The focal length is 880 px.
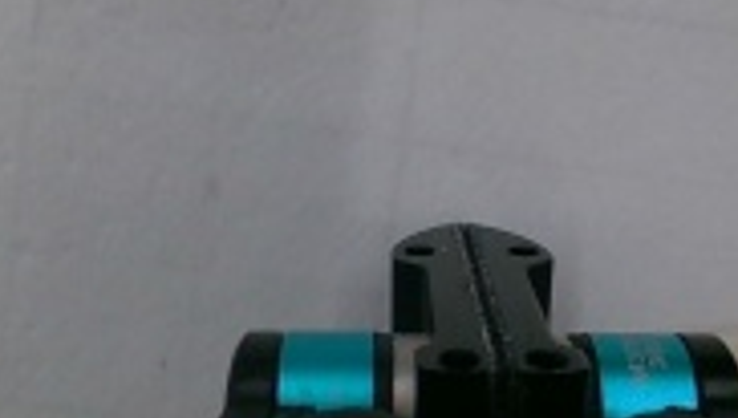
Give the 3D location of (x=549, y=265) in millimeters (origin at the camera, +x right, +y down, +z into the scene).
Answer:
(18, 6, 89)

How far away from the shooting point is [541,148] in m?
0.11

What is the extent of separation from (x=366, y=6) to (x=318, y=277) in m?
0.04

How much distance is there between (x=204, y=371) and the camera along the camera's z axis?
4.39 inches

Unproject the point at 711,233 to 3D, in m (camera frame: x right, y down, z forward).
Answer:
(0.044, 0.003, 0.113)

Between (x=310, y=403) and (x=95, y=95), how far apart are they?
0.06 meters

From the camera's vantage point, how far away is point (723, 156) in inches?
4.46

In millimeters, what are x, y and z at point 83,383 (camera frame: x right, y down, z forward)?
(-36, 22, 111)

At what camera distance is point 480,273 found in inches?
3.45

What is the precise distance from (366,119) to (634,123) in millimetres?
34

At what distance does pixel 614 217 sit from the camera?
0.11 metres

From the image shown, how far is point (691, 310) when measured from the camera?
113 mm

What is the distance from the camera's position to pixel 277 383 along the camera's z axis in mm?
75

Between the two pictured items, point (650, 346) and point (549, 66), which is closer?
point (650, 346)

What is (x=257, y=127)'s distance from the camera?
4.41 inches

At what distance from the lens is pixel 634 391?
0.07 meters

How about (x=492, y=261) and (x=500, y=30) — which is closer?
(x=492, y=261)

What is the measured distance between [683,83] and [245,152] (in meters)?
0.06

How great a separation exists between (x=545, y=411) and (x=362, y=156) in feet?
0.16

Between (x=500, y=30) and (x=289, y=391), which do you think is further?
(x=500, y=30)
